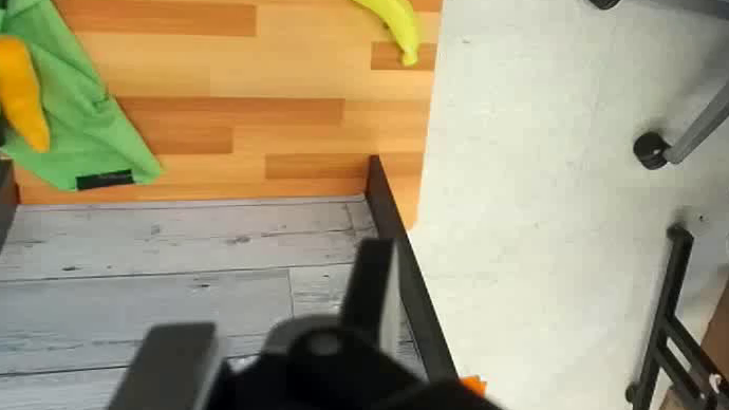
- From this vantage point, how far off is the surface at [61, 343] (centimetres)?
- It's roughly 60.5cm from the lens.
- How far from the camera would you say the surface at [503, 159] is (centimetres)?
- Depth: 146.2cm.
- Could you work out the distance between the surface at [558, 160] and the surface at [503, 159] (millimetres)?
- About 117mm, straight-line.
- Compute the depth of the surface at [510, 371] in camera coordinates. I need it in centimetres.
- About 176.6cm from the camera.
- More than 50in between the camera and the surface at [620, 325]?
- yes
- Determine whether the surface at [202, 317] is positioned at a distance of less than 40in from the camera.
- yes
